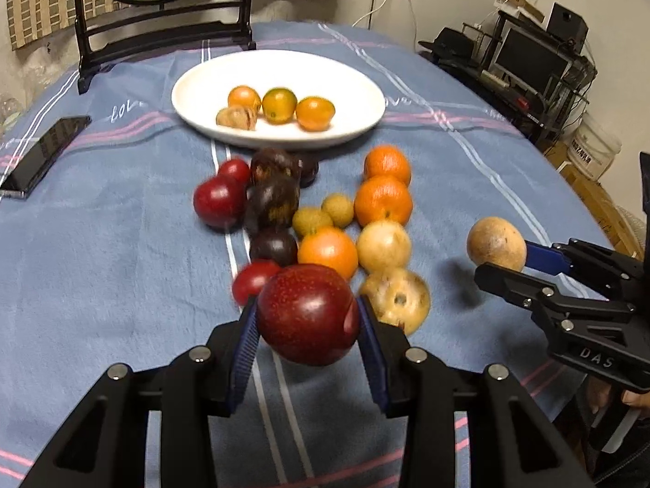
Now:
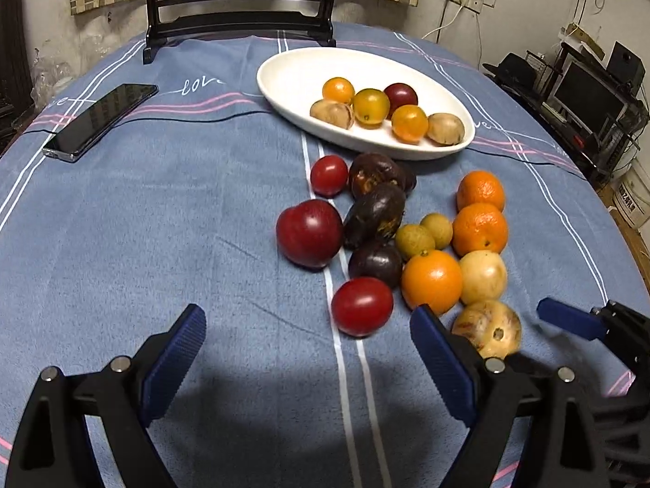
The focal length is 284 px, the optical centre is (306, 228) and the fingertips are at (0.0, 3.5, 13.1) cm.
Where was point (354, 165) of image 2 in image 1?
[253, 162]
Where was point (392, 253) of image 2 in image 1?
[286, 236]
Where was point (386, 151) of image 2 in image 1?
[285, 144]
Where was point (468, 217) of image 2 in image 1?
[365, 193]
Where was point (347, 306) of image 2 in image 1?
[244, 288]
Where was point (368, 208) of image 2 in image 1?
[258, 199]
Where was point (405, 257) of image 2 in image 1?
[300, 237]
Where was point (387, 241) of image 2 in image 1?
[286, 226]
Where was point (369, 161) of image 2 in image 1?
[264, 156]
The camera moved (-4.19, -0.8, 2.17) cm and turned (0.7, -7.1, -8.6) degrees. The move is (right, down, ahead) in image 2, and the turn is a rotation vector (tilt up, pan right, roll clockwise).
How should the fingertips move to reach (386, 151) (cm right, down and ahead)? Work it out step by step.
Match in image 1: (285, 144)
Lens distortion: too large to triangulate
Estimated depth ~ 21.9 cm
Right of the camera ~ 6.5 cm
Down from the camera ~ -6.3 cm
From the fingertips = (right, down, depth) - fingertips = (6.5, -6.3, 21.9) - (0.0, 3.5, 13.1) = (6.5, -9.8, 8.8) cm
If I closed now, would that point be between the fingertips? no
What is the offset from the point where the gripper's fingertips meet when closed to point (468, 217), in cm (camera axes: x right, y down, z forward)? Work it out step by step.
Match in image 1: (365, 193)
Lens distortion: too large to triangulate
Estimated depth ~ 17.4 cm
Right of the camera ~ 11.2 cm
Down from the camera ~ -0.7 cm
From the fingertips = (right, down, depth) - fingertips = (11.2, -0.7, 17.4) - (0.0, 3.5, 13.1) = (11.2, -4.2, 4.3) cm
If I closed now, would that point be between the fingertips? no
